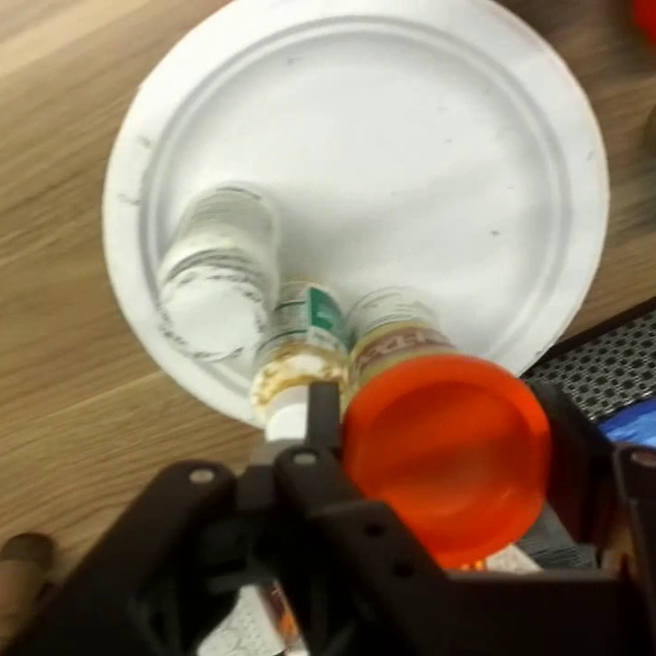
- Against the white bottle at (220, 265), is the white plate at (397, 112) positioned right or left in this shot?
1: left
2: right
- 2
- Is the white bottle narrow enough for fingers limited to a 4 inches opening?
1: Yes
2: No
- 1
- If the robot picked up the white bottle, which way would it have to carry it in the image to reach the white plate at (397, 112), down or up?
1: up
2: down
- 1
